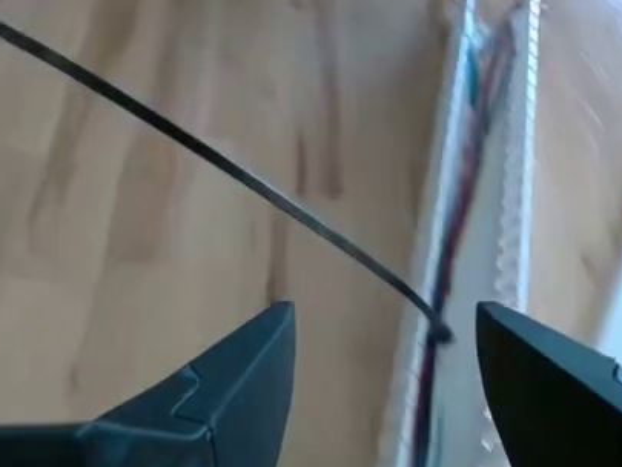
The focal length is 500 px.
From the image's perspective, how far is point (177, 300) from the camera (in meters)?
0.271

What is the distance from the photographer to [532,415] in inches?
3.08

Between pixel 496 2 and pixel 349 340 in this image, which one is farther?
pixel 496 2

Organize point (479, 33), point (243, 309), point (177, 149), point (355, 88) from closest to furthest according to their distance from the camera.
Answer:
1. point (243, 309)
2. point (177, 149)
3. point (355, 88)
4. point (479, 33)

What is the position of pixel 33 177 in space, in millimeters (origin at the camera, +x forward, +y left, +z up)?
(299, 160, 32)

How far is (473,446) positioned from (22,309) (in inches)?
9.47

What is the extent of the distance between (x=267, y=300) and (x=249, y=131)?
0.381ft

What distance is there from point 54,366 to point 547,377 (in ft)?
0.800

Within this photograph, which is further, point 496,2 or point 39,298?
point 496,2

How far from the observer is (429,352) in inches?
10.49

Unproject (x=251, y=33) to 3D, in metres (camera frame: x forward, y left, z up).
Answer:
(0.368, 0.043, 0.146)

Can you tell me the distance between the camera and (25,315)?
261 mm

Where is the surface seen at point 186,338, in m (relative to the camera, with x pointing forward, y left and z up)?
(0.261, 0.064, -0.054)

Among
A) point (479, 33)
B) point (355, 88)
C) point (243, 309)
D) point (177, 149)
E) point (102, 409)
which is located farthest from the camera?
point (479, 33)

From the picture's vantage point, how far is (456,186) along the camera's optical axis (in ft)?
1.045

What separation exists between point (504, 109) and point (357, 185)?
5.25 inches

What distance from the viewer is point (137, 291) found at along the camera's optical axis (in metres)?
0.271

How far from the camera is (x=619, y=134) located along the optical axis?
35.3cm

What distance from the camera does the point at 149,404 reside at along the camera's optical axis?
0.062m

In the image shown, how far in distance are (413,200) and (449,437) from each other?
0.140 meters

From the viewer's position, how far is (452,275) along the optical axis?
0.948ft

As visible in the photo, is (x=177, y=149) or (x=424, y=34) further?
(x=424, y=34)

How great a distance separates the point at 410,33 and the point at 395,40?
16 mm
